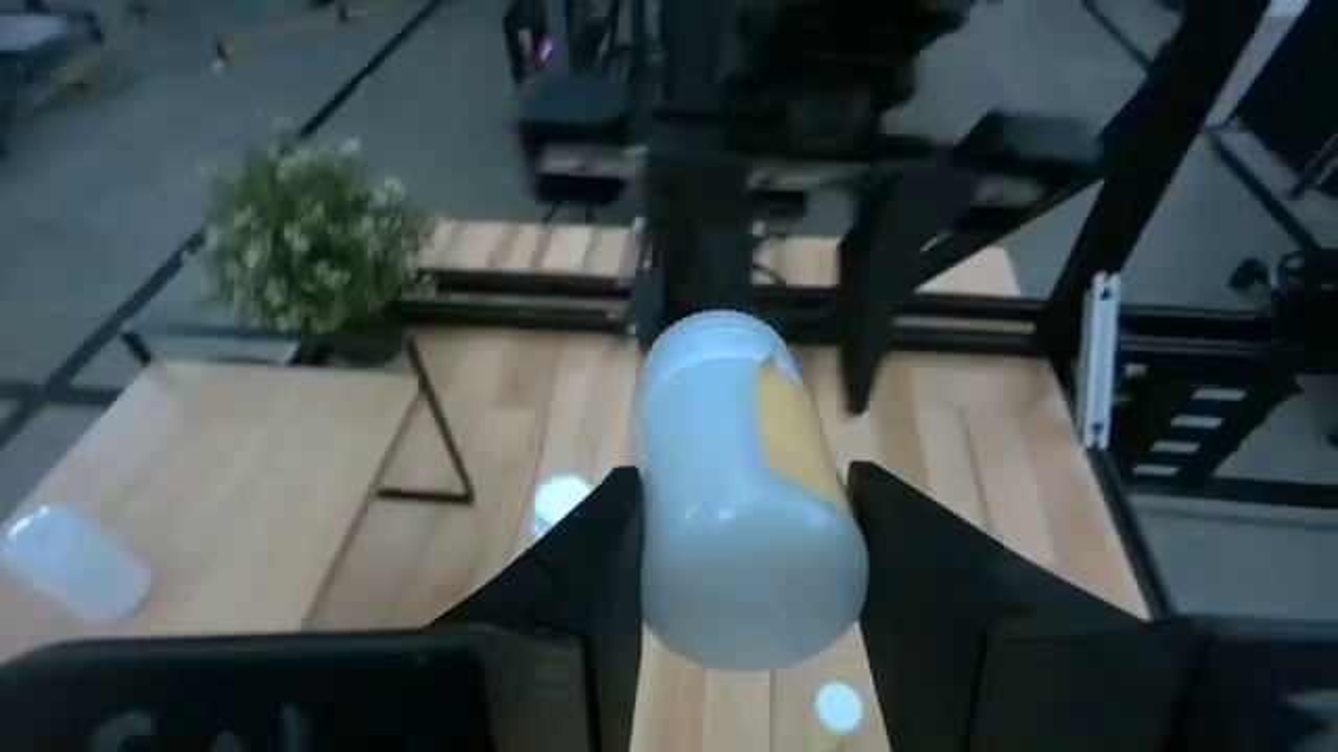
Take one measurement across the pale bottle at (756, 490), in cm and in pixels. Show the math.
True span ≈ 2.8 cm
Endpoints: (643, 493), (842, 488)
Span in pixels = √((842 - 643)² + (493 - 488)²) = 199 px
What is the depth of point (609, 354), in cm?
68.9
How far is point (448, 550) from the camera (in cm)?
53.5
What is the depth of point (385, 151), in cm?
275.8
